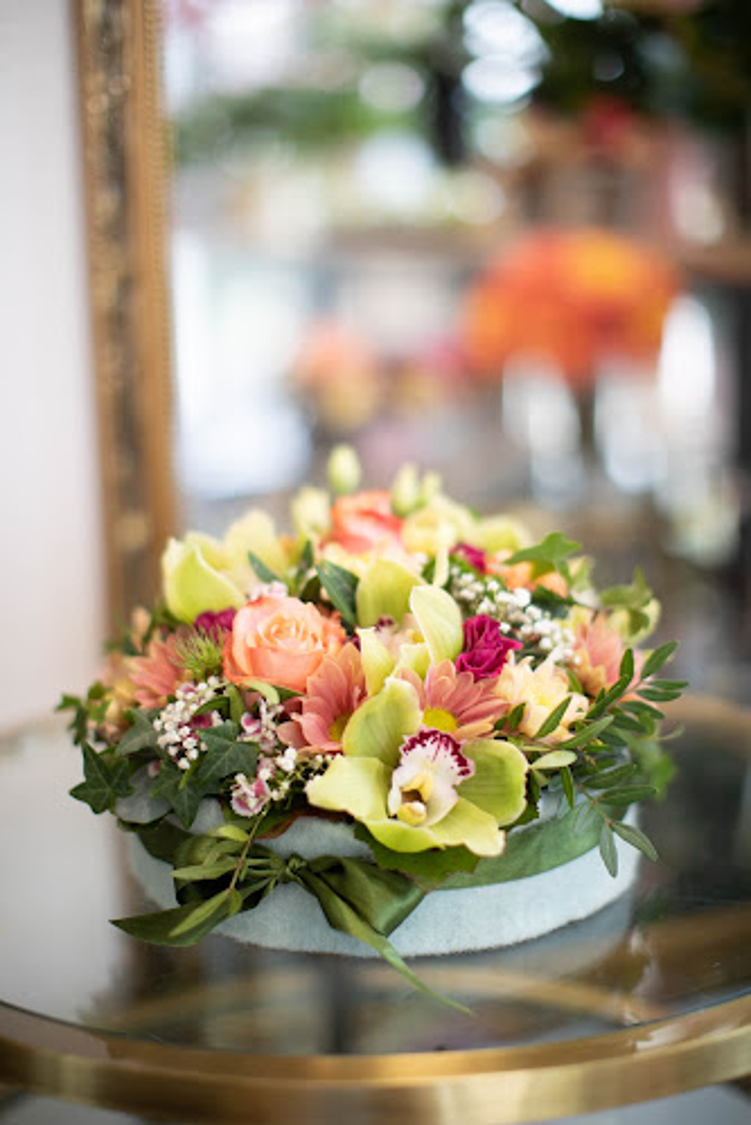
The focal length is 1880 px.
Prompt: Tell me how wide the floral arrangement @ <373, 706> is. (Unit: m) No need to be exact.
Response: Somewhere near 0.30 metres.

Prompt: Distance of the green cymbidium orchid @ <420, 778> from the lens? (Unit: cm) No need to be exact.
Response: About 88 centimetres from the camera.

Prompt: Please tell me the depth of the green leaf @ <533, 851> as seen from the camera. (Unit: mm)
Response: Estimated at 918 millimetres.

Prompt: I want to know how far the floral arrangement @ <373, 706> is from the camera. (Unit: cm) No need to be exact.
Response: About 89 centimetres.

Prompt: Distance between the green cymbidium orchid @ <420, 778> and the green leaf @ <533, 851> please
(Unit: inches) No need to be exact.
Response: It comes to 3 inches.

